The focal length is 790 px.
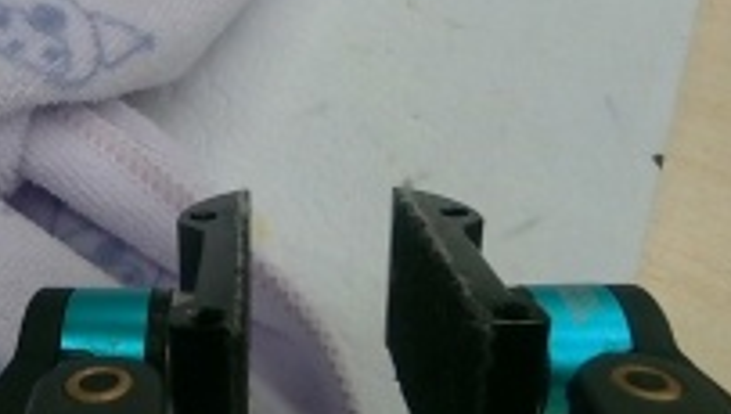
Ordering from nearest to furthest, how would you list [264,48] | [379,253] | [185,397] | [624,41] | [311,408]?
[185,397], [311,408], [379,253], [264,48], [624,41]

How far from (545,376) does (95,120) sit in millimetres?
99

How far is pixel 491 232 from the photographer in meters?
0.162

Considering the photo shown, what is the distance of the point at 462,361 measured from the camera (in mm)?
82

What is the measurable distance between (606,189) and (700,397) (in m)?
0.106

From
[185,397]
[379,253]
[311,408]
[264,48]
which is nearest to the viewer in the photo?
[185,397]

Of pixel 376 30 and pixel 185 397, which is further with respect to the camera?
pixel 376 30

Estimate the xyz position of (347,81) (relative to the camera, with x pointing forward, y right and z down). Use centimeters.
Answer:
(17.7, -0.5, -2.8)

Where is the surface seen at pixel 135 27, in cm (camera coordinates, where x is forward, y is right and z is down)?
(15.2, -4.6, -3.6)

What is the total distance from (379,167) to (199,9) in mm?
50

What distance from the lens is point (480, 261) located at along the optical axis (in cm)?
8.9

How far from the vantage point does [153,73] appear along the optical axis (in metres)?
0.155

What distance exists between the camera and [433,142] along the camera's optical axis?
0.564ft

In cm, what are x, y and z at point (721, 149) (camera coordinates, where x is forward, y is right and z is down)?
(21.5, 8.9, -1.4)

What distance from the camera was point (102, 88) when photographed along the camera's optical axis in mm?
141

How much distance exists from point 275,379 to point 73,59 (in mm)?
68

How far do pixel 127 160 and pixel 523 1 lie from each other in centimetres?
11.1

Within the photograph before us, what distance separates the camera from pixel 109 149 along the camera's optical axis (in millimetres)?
140

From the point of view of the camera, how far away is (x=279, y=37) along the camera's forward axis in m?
0.180

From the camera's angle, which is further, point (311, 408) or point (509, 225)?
point (509, 225)

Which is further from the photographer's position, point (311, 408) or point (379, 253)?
point (379, 253)

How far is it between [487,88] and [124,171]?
8.6cm

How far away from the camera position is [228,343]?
73mm
